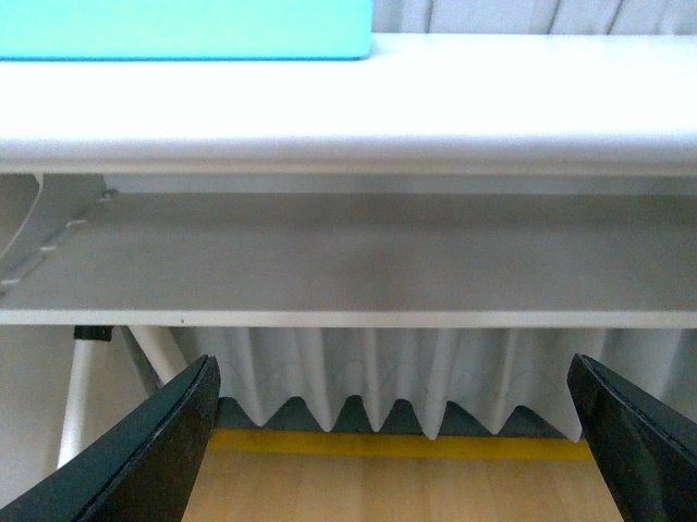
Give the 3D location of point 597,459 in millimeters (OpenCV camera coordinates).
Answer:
(53, 41, 92)

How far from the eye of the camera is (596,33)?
53.1 cm

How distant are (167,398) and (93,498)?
0.88 inches

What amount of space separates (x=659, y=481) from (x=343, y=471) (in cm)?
82.5

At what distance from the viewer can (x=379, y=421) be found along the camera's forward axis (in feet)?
2.79

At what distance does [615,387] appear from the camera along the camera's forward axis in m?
0.09

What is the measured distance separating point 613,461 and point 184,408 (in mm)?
83

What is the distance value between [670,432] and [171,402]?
88mm

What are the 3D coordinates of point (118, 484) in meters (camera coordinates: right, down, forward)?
(-0.034, 0.032, 0.064)

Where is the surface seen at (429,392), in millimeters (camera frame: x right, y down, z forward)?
(157, 241, 837)

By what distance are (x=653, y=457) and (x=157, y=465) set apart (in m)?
0.09

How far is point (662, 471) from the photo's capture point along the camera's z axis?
7.4cm

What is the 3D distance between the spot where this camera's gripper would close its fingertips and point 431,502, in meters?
0.80

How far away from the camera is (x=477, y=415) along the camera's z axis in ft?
2.72

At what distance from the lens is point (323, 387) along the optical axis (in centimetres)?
84.0

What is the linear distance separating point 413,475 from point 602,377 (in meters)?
0.81

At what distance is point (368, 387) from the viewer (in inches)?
32.95

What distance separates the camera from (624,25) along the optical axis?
526mm

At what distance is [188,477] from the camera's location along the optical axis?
86 millimetres
